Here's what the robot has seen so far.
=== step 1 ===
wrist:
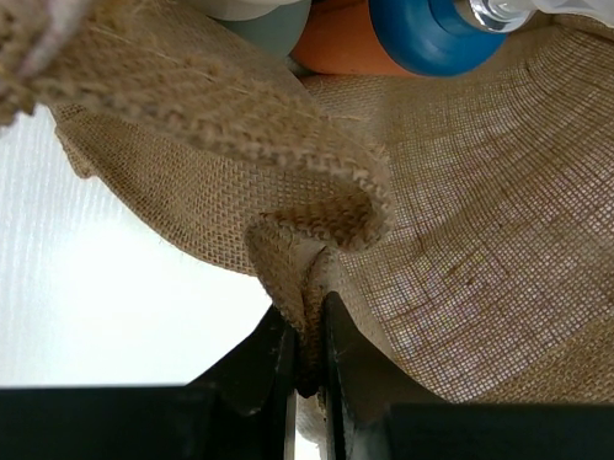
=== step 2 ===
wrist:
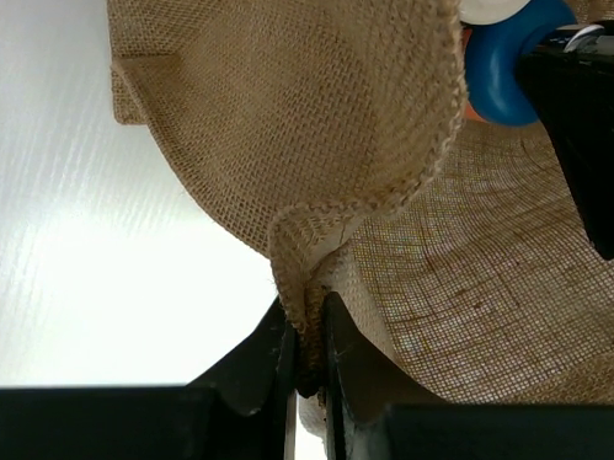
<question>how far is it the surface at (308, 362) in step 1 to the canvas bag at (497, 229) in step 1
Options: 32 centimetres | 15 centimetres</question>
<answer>15 centimetres</answer>
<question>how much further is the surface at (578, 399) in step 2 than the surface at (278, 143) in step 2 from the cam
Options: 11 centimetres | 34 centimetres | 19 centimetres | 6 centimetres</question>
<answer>6 centimetres</answer>
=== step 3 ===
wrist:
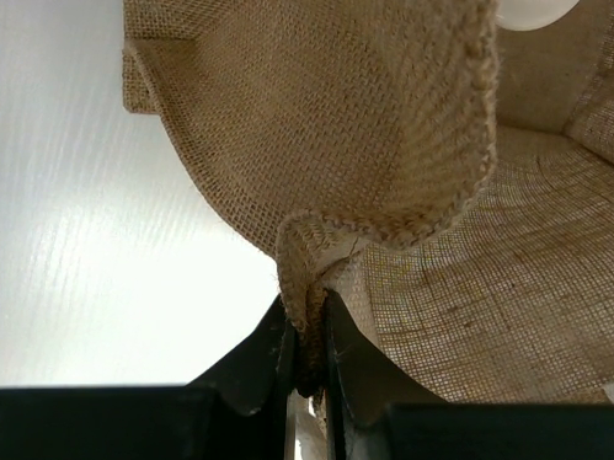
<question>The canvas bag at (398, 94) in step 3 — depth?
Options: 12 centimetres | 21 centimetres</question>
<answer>12 centimetres</answer>
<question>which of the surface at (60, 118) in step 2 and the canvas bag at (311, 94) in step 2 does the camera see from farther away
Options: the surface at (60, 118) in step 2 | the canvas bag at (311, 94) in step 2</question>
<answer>the surface at (60, 118) in step 2</answer>
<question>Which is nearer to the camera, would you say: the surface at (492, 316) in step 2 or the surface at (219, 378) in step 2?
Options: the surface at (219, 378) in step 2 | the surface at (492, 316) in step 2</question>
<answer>the surface at (219, 378) in step 2</answer>
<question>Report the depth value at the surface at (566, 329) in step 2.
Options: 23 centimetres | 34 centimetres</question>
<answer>23 centimetres</answer>
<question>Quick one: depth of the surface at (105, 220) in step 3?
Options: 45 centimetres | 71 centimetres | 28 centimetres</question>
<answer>28 centimetres</answer>
